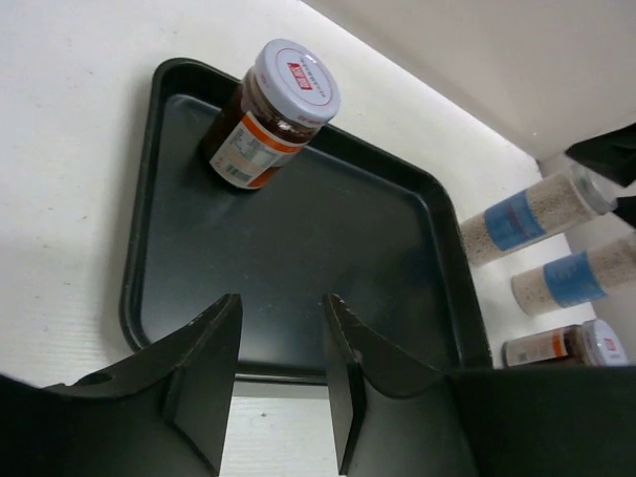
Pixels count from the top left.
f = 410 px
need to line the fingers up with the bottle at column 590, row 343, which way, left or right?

In the photo, the bottle at column 590, row 343 is found to the right of the gripper.

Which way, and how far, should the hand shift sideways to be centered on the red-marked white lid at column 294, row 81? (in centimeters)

Centering the tool tip on the red-marked white lid at column 294, row 81 calls for a sideways translation of 0.6 cm to the right.

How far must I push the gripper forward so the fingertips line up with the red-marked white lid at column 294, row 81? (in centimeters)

In the pointing direction, the distance still to close between the jaws and the red-marked white lid at column 294, row 81 is 16.2 cm.

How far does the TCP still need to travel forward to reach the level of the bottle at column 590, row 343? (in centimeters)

To be level with the bottle at column 590, row 343, the gripper must still advance 9.7 cm.

